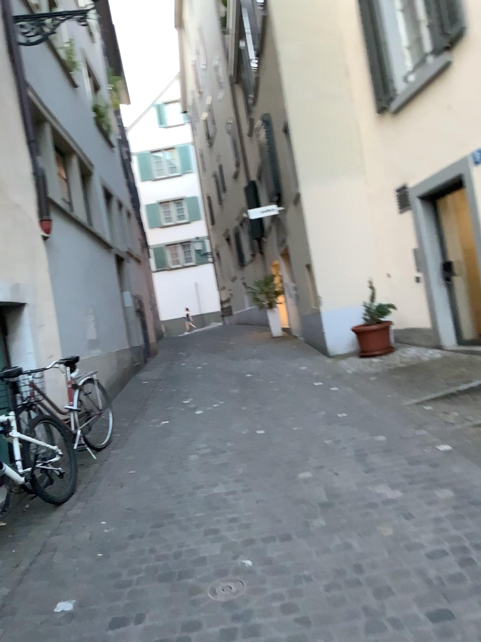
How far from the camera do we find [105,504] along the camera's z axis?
3.65 metres

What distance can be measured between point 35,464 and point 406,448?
8.46 ft

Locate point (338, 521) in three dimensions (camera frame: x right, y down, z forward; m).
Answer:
(0.53, 1.12, 2.88)

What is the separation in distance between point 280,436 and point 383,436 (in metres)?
0.89

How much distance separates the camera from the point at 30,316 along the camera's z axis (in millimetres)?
4723

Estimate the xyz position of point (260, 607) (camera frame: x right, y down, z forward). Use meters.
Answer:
(0.09, 1.24, 2.26)

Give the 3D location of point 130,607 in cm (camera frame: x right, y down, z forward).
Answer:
(-49, 132, 240)

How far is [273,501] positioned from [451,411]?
79.1 inches

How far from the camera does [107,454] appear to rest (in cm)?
489

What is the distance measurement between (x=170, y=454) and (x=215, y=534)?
66.8 inches

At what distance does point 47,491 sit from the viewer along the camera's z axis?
3.77 metres

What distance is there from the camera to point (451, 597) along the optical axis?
213cm

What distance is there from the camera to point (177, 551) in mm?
2826

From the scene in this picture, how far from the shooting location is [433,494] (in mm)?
3039

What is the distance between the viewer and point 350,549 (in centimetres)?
259

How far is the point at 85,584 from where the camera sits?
2641 mm
